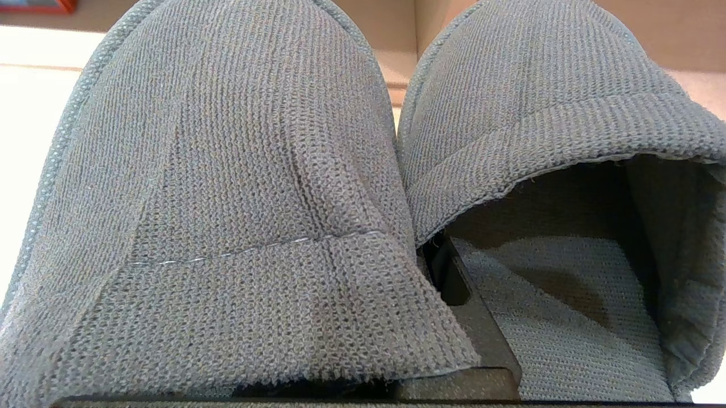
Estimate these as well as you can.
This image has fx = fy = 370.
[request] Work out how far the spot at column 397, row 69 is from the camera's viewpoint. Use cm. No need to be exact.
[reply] Close to 66cm.
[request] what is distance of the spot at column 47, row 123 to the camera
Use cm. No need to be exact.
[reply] It's roughly 68cm from the lens.
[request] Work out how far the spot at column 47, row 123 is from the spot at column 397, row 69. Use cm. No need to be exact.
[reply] Roughly 66cm in a straight line.
